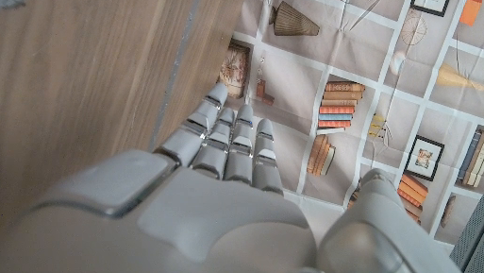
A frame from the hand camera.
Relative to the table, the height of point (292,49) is 159 mm.
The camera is 143 mm above the table.
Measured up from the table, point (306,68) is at 213 mm.
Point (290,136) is 240 mm above the table.
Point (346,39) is 284 mm above the table.
